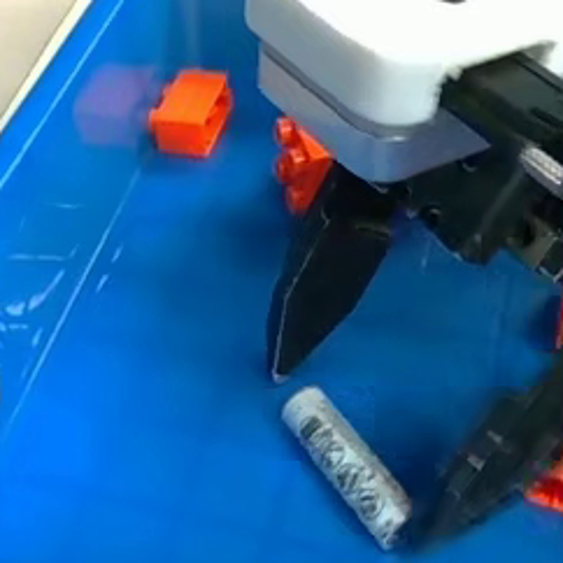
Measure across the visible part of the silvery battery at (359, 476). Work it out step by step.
Physical span ~ 4.3 cm
Opposite edges: (294, 396), (401, 528)
Span in the image = sqrt((401 - 294)**2 + (528 - 396)**2) = 170 px
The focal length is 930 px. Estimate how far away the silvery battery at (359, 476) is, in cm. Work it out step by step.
Distance from the camera = focal length * physical span / span in the image = 930 * 4.3 / 170 = 23.5 cm
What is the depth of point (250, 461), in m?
0.24
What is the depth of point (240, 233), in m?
0.29
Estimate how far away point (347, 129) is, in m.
0.16
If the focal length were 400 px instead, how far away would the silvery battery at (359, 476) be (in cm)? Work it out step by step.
Distance from the camera = focal length * physical span / span in the image = 400 * 4.3 / 170 = 10.1 cm
